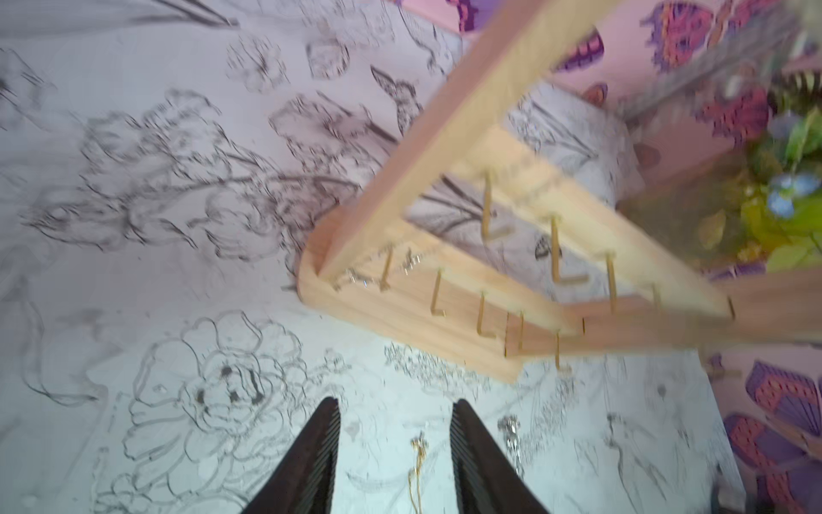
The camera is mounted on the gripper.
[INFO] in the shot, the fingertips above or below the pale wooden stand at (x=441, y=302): Below.
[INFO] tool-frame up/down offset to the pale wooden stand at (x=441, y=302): Down: 0.083 m.
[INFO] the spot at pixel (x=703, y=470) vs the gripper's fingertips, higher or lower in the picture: Lower.
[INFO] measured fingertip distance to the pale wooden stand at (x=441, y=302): 0.196 m.
